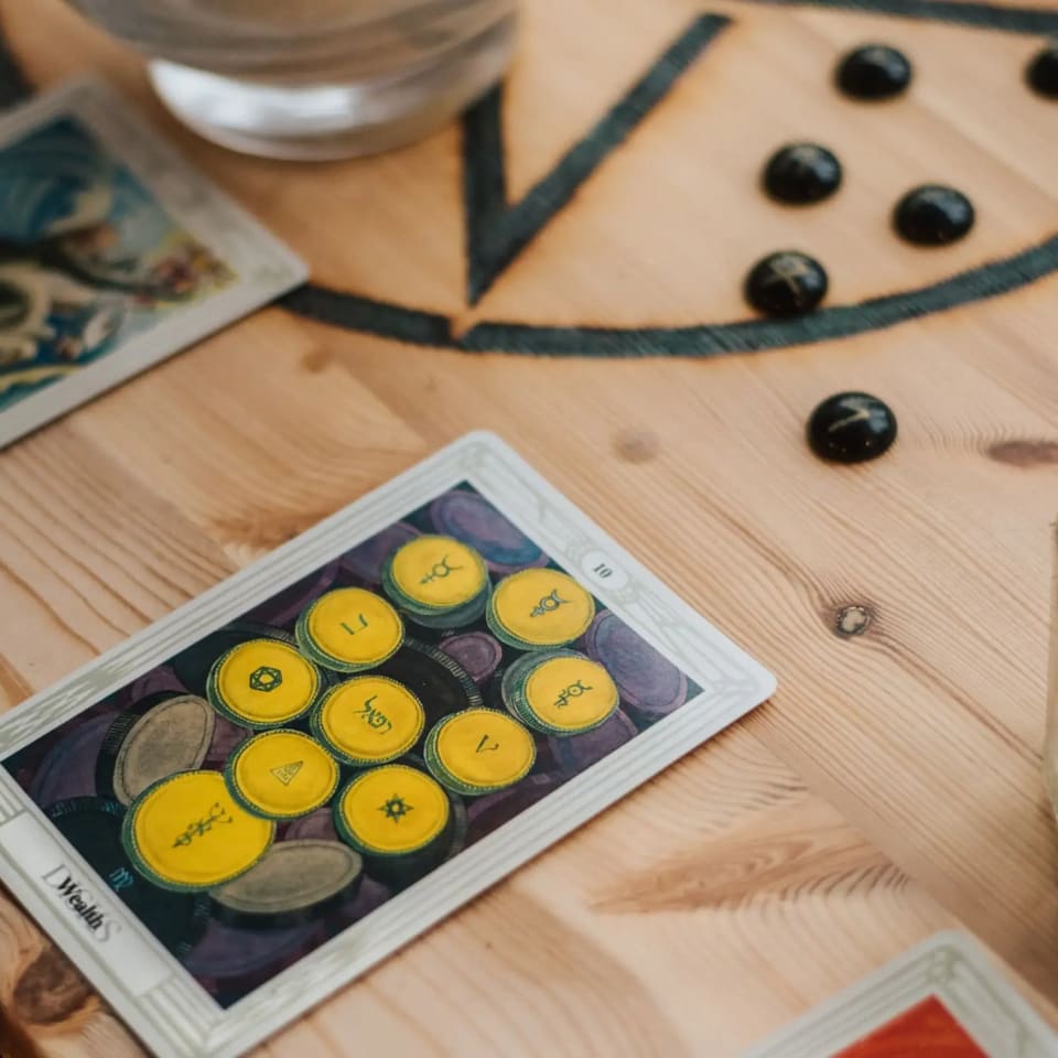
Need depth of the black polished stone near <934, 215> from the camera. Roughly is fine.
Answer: 48 centimetres
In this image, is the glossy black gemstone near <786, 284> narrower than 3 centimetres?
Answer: yes
